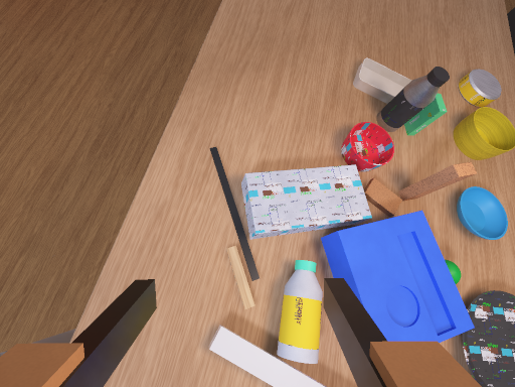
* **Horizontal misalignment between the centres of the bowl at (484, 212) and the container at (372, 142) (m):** 0.25
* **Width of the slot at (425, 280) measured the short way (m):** 0.03
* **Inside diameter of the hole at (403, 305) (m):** 0.05
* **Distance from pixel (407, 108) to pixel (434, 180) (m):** 0.14
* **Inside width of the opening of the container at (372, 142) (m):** 0.08
